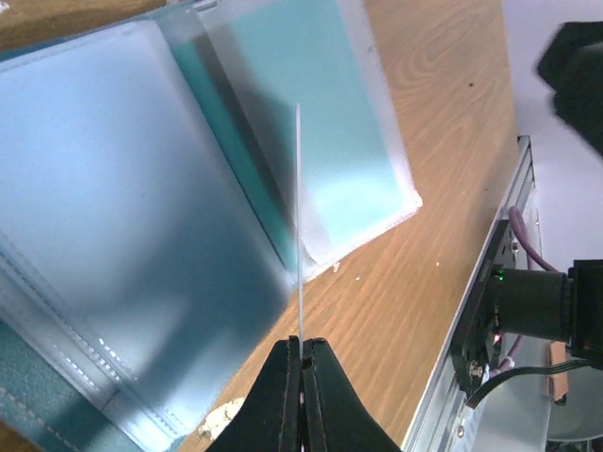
* **the spot at pixel (220, 272) depth estimate:** 11 cm
* **camera range to the metal rail at (437, 389):** 28 cm
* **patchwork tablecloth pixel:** not in the image
